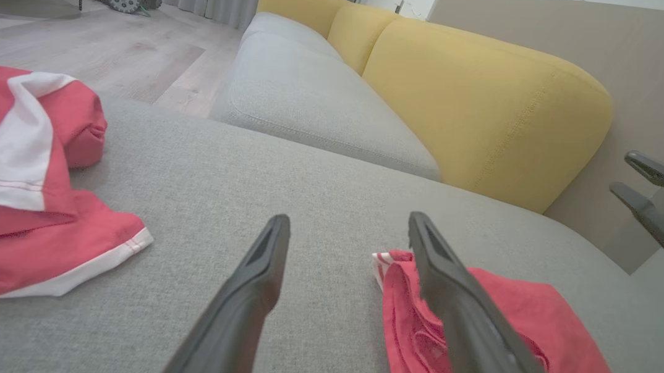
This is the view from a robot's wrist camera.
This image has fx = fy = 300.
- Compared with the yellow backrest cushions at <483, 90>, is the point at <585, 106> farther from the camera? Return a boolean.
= false
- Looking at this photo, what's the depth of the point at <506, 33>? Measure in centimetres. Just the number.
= 117.4
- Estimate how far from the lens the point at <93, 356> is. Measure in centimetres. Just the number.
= 15.4
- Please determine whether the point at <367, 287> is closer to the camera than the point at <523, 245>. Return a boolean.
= true
